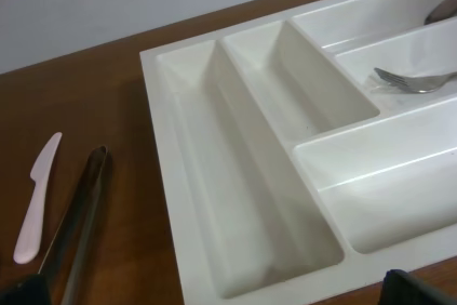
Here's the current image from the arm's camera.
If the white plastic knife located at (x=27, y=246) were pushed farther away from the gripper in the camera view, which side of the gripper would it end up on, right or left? left
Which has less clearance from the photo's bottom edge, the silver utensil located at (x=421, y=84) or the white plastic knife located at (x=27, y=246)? the white plastic knife
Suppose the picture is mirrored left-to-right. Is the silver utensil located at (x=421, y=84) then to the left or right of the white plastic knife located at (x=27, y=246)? left
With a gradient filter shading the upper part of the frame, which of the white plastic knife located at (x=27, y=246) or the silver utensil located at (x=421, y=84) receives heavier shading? the silver utensil
